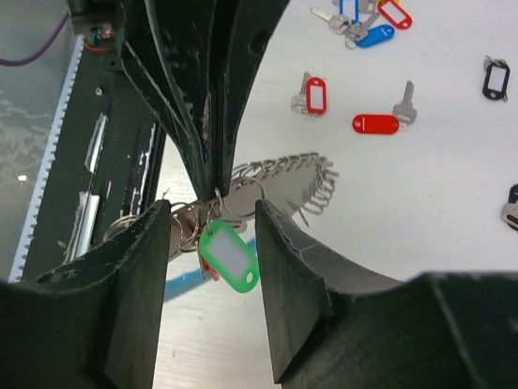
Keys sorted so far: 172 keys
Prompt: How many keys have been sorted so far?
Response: So far, 172 keys have been sorted.

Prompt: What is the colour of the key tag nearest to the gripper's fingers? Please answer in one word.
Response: Green

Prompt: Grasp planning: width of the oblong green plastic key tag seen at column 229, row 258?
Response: about 2.1 cm

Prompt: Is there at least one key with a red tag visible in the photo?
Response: Yes, at least one key with a red tag is visible.

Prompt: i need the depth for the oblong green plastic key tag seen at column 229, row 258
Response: about 18.6 cm

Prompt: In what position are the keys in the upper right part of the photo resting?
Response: Lying flat

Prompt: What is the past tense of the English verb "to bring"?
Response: The past tense of "to bring" is "brought".

